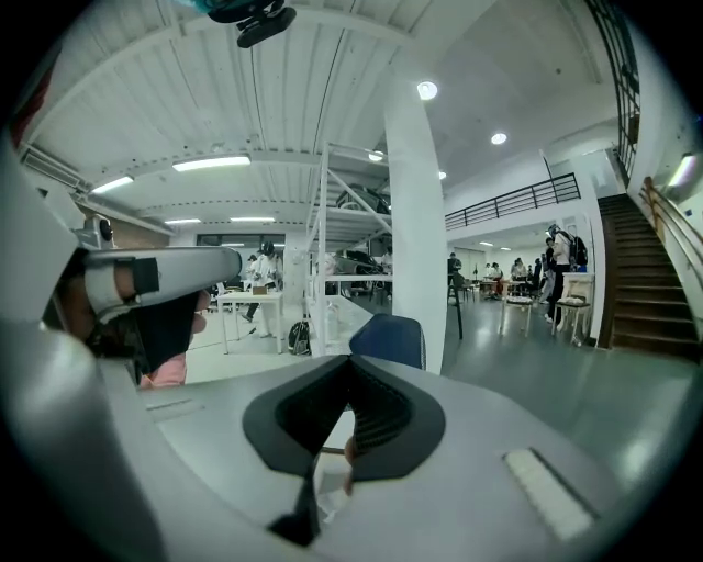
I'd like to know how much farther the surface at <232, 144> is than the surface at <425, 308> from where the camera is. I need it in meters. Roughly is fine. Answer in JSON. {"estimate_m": 0.9}
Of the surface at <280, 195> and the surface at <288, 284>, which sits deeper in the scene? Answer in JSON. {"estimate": "surface at <288, 284>"}
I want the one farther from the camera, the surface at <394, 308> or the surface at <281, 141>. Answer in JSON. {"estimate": "surface at <281, 141>"}
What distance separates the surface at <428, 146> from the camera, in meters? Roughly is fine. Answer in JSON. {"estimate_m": 0.9}
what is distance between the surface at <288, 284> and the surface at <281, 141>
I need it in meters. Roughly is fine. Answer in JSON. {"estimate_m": 4.1}
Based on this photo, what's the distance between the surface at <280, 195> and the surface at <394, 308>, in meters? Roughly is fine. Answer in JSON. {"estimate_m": 3.9}
